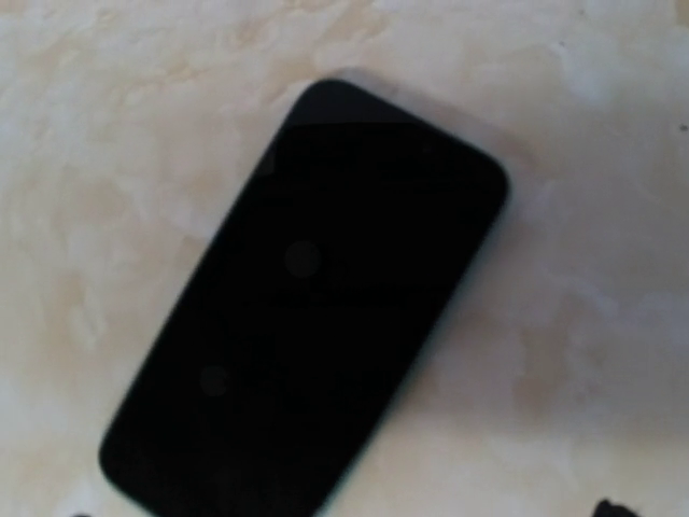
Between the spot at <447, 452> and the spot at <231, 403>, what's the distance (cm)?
Around 6.5 cm.

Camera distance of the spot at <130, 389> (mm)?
Around 163 mm.

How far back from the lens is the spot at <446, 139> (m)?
Around 0.157 m.

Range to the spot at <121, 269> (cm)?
Around 17.6 cm.

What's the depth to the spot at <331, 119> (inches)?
Around 6.5 in.

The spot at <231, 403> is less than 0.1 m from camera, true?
No.

